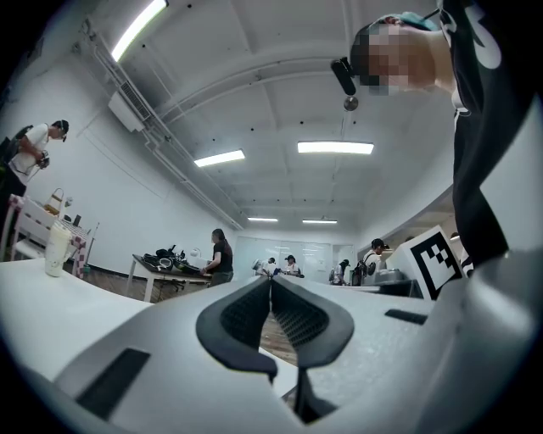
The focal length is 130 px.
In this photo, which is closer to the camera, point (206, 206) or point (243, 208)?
point (206, 206)

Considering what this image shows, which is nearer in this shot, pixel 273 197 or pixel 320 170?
pixel 320 170

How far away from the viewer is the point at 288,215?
18.445 ft

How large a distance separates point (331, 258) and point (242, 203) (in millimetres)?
4330

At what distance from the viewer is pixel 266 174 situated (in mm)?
3633

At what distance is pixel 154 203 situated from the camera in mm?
2451

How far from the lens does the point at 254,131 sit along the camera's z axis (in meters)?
2.42

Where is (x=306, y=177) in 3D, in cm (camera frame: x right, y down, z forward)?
(104.6, -106.0, 352.2)

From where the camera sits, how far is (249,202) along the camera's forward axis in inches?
211.88

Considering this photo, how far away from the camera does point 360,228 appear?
440.7 cm

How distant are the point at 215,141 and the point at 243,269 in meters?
4.90

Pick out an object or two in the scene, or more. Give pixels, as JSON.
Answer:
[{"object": "jug", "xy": [57, 248]}]

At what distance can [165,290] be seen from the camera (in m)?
2.14

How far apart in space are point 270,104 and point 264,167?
172.4cm

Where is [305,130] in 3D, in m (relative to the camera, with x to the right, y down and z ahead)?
(0.689, -1.681, 2.224)

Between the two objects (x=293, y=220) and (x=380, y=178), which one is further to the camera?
(x=293, y=220)

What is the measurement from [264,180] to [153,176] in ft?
9.88

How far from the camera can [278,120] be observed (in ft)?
6.97
